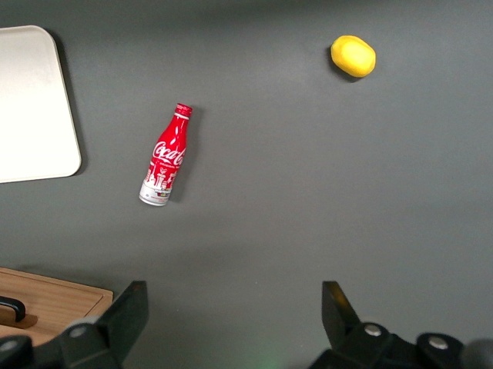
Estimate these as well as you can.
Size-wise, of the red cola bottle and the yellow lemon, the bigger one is the red cola bottle.
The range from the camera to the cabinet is 22 in.
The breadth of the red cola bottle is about 2 in.
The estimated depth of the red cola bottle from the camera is 21 in.
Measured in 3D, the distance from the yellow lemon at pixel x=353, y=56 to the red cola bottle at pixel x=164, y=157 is 15 in.
